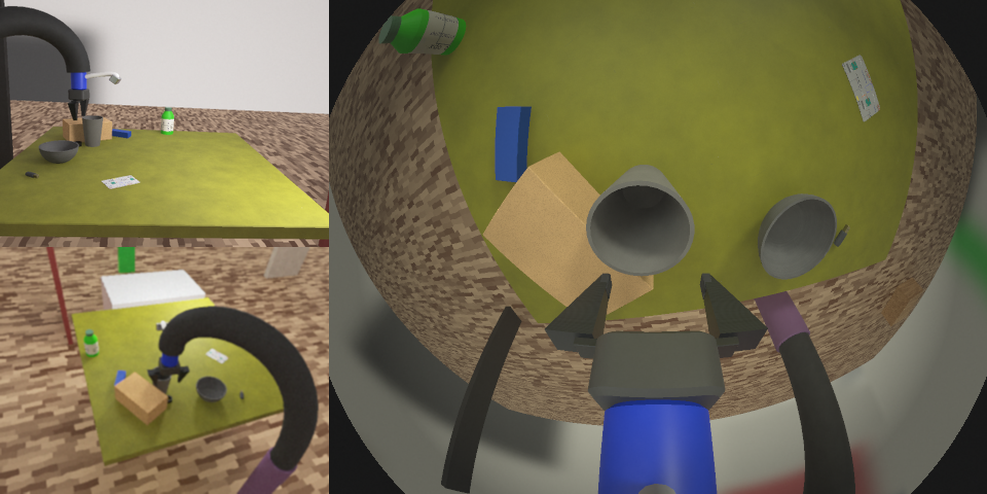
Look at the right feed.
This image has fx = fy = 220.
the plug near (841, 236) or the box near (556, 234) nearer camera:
The box.
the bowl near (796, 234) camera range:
26.1cm.
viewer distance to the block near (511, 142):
17.0cm.
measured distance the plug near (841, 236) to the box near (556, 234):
38.4cm.
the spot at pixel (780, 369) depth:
199.0cm.
